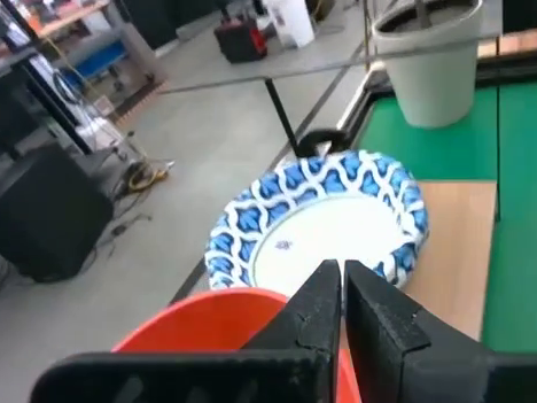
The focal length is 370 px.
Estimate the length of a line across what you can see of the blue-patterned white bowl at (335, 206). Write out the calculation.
Actual size ~ 18.0 cm
Edge pixels: (211, 232), (427, 214)
Size in the image = sqrt((427 - 211)**2 + (232 - 214)**2) = 217 px
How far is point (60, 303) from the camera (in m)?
1.90
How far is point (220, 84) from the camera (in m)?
3.50
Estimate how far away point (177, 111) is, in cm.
348.4
